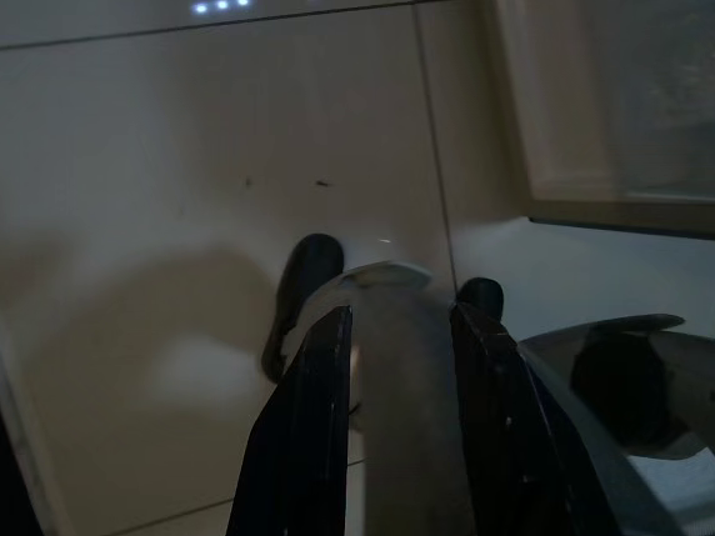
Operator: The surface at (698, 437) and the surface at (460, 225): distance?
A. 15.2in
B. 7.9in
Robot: A
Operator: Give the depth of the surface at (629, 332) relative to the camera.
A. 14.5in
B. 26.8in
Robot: A
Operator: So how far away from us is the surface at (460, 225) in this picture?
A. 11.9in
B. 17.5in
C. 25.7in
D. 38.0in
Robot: C
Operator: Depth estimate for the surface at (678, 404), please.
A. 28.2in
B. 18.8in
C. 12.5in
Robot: C
